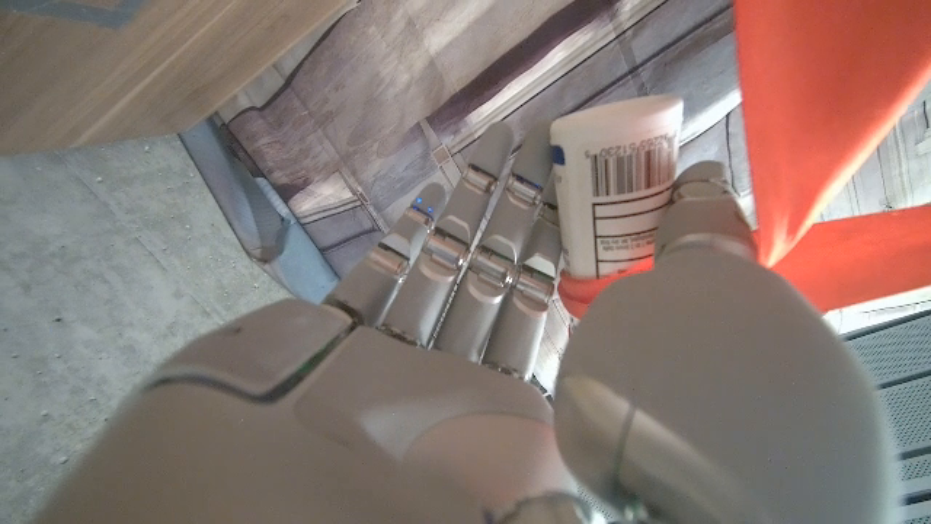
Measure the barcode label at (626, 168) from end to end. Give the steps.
Real size ≈ 2.2 cm
Edges: (592, 175), (673, 159)
Size in pixels = √((673 - 592)² + (175 - 159)²) = 83 px
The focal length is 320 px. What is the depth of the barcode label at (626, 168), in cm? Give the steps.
Depth = focal length · real size / size in pixels = 320 · 2.2 / 83 = 8.5 cm
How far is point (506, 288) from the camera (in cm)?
11.1
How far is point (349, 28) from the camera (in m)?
0.48
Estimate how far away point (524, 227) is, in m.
0.12
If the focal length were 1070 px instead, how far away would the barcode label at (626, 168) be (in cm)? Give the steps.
Depth = focal length · real size / size in pixels = 1070 · 2.2 / 83 = 28.4 cm
